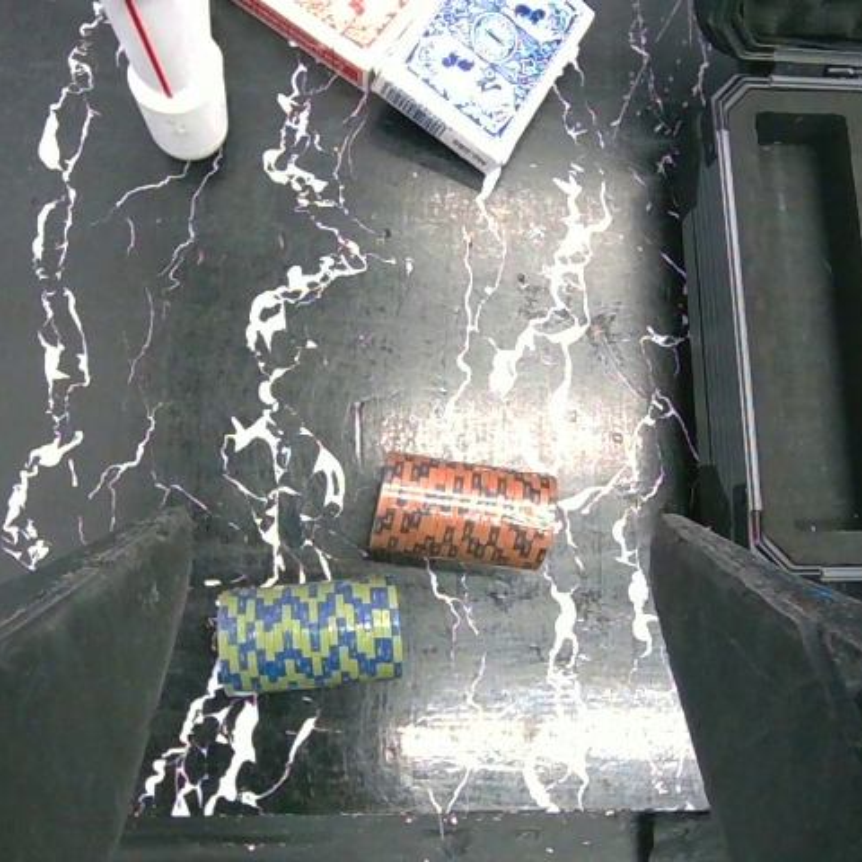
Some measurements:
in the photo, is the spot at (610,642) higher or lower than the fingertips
Lower.

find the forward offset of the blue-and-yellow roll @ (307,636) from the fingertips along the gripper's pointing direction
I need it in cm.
4.2 cm.

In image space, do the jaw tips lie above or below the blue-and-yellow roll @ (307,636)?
Above.

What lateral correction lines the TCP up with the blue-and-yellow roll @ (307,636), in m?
0.041 m left.

